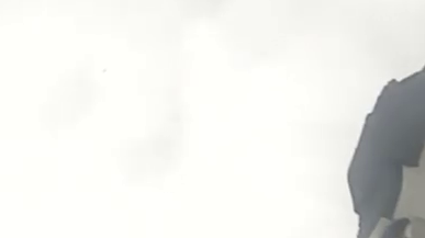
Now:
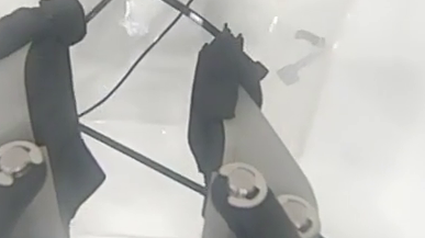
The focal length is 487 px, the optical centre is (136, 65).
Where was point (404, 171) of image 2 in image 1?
[234, 1]
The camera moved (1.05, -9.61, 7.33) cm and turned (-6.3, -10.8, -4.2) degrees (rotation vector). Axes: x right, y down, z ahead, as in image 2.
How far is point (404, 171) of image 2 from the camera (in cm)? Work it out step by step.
Match in image 1: (234, 1)
Lens distortion: small
With the camera's turn undone = (234, 1) rotated by (6.3, 10.8, 4.2) degrees = (345, -49)
Shift in y = -49 - 171 = -220 px
Pixels from centre = -49 - 65 = -114 px
Depth = (focal length * move down - pixels from centre * move ahead) / shift = (487 * (-9.61) - (-114) * 7.33) / (-220) = (-4680.07 - (-835.62)) / (-220) = -3844.45 / (-220) = 17.5 cm
